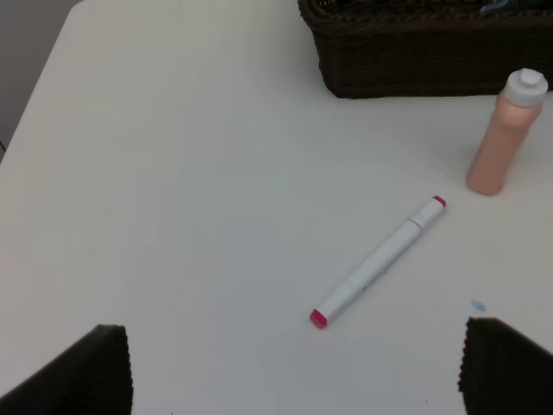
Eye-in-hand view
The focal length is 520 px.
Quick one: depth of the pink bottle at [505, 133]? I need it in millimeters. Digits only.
373

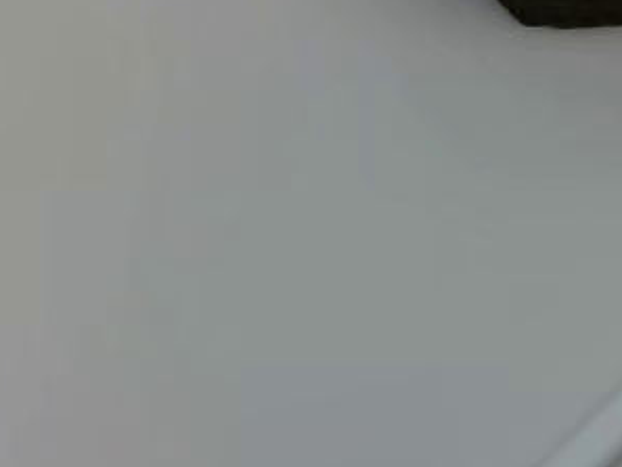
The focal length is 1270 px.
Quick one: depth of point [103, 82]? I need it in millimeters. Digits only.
514

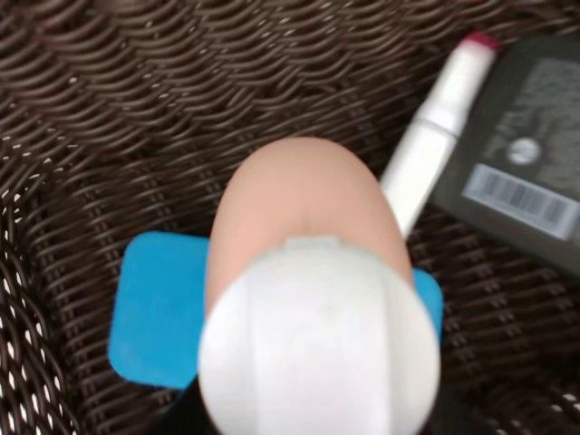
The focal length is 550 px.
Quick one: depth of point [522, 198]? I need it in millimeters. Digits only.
159

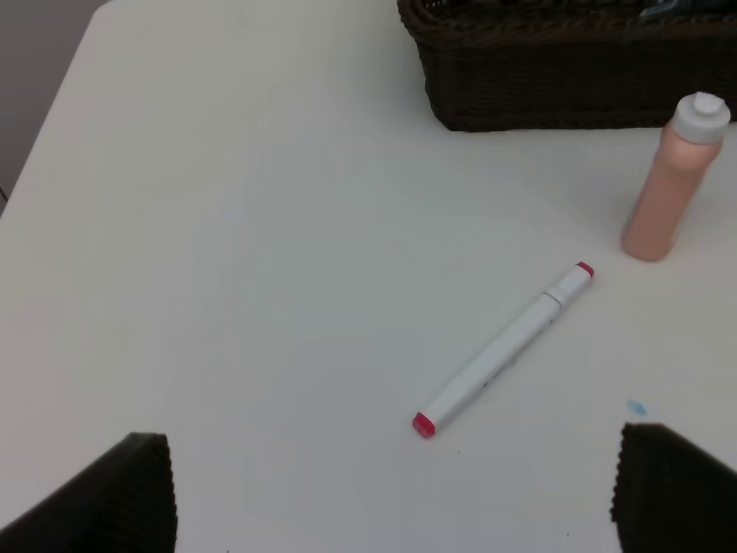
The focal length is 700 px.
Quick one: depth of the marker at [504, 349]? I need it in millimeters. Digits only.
384

